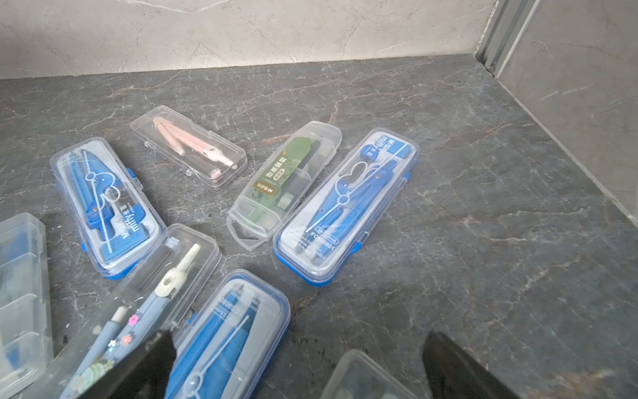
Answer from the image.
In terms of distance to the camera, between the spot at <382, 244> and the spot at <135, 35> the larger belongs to the spot at <135, 35>.
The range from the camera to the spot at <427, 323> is 164 mm.
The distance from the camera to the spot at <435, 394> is 91 mm.
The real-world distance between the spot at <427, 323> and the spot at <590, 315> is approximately 102 mm.
